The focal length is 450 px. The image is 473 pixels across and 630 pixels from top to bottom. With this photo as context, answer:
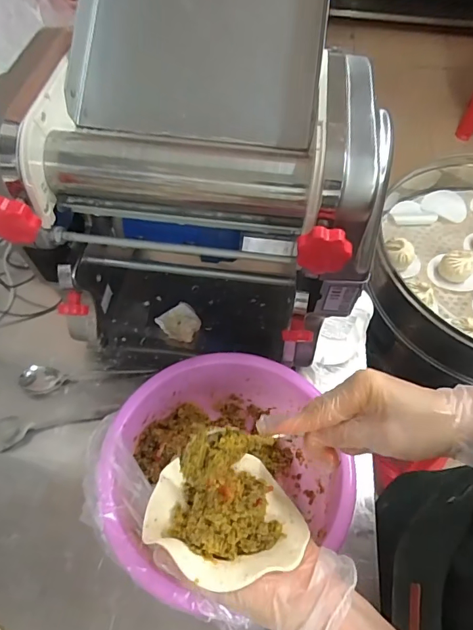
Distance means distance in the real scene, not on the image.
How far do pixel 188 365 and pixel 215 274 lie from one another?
5.48 inches

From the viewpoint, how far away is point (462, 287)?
856 millimetres

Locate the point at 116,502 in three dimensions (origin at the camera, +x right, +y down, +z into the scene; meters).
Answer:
(-0.120, 0.191, 0.444)

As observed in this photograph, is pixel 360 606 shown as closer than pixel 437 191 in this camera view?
Yes

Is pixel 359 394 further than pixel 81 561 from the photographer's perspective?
No

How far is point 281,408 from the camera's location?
573 mm

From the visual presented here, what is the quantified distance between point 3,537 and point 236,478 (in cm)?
34.2

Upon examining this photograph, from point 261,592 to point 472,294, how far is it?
0.734 m

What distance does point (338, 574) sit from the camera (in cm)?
31.8

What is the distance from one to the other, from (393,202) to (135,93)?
655mm

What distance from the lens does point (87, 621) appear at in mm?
476

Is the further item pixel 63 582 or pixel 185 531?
pixel 63 582

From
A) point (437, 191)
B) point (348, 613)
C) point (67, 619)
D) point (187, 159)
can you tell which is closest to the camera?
point (348, 613)

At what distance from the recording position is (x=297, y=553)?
0.325 meters

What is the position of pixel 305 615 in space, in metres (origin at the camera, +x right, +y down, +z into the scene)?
(0.048, 0.205, 0.294)

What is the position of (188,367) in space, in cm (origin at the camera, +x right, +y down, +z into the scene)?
(-5.7, 6.4, 53.0)

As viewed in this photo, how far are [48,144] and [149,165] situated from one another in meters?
0.096

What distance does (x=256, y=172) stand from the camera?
0.414m

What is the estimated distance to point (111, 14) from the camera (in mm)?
480

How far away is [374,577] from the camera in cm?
50.7

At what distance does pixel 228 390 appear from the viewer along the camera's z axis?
0.585m

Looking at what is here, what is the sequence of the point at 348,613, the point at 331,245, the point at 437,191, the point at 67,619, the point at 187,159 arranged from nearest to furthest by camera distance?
1. the point at 348,613
2. the point at 331,245
3. the point at 187,159
4. the point at 67,619
5. the point at 437,191

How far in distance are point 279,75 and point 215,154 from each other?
225 mm
